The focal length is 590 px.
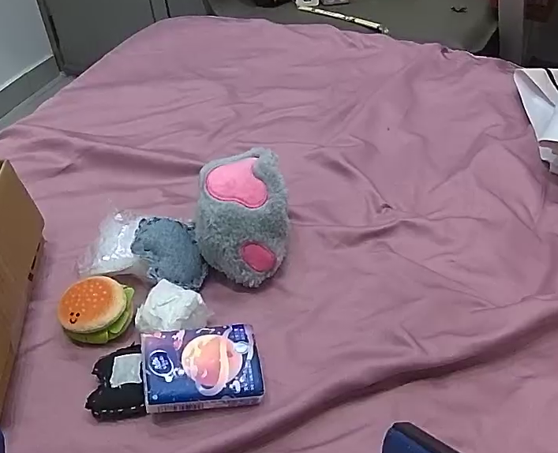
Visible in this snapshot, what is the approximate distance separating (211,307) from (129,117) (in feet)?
0.992

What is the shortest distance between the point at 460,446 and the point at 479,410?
0.028m

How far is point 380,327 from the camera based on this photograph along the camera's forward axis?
371 mm

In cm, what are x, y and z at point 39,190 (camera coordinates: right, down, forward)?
(-23.8, -3.9, 55.6)

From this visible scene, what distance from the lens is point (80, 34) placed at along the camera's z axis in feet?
5.531

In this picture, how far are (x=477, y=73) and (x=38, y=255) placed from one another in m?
0.496

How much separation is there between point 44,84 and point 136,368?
1.637 m

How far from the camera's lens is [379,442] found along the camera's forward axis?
0.324m

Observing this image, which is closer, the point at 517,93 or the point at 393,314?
the point at 393,314

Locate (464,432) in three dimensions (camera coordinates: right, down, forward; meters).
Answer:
(0.114, 0.119, 0.325)

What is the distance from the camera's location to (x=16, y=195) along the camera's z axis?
1.432 ft

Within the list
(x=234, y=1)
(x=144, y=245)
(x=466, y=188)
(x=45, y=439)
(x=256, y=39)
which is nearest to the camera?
(x=45, y=439)

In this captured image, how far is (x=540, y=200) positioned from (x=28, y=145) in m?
0.520

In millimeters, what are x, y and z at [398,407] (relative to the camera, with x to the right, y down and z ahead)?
(74, 107, 339)

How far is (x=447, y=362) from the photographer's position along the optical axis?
347 millimetres

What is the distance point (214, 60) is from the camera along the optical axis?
71.4cm

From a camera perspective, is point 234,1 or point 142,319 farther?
point 234,1

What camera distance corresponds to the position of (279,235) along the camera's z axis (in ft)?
1.364

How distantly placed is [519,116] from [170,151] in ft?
1.166

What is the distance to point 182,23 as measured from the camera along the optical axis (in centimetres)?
81.1

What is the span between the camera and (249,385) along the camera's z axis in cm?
34.5

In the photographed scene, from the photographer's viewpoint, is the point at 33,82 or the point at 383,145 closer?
the point at 383,145

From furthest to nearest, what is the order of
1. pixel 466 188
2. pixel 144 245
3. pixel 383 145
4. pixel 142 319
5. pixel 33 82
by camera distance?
pixel 33 82
pixel 383 145
pixel 466 188
pixel 144 245
pixel 142 319
